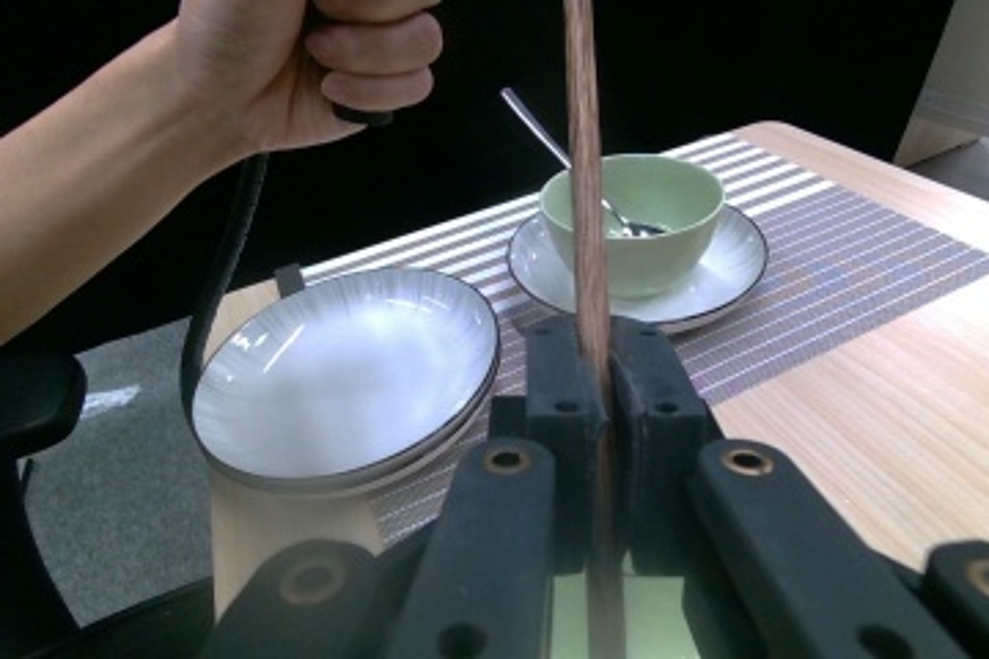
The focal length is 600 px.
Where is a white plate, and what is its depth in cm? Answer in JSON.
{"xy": [347, 383], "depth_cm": 37.4}
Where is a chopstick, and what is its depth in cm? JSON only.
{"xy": [592, 344], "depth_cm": 9.5}
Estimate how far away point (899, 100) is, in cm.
130.1
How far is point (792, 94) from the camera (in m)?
1.554
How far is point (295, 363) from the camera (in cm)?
38.3
